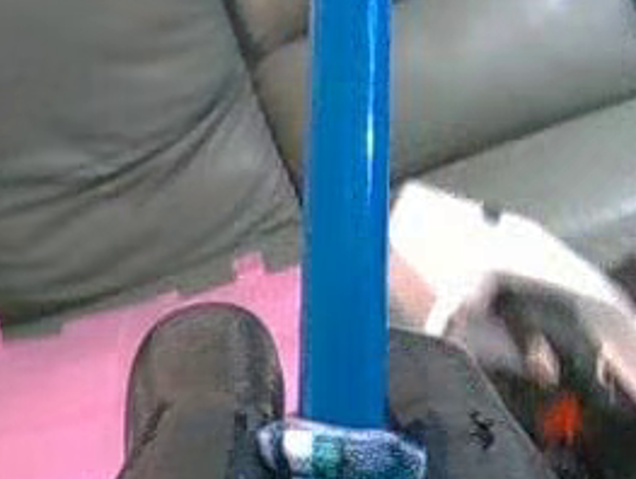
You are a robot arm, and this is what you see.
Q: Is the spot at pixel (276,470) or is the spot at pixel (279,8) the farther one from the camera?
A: the spot at pixel (279,8)
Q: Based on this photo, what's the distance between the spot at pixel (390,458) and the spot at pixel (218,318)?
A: ~0.026m
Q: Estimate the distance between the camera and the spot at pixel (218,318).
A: ~0.088m
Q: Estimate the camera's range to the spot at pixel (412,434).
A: ~0.073m
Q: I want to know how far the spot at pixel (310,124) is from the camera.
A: ~0.082m
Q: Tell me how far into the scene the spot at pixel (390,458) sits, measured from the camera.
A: ~0.068m
